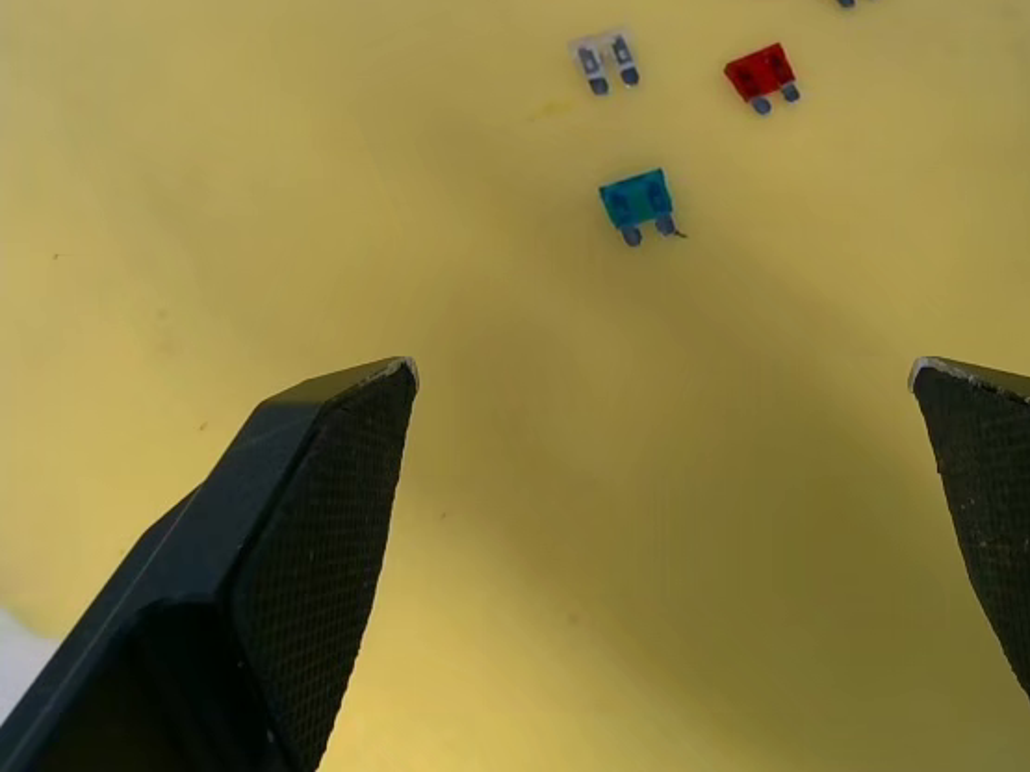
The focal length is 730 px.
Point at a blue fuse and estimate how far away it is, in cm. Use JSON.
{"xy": [637, 201], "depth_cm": 19.7}
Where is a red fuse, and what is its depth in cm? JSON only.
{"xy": [761, 75], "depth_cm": 21.1}
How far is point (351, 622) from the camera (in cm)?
7.8
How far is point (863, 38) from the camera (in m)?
0.226
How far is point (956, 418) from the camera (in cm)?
9.4
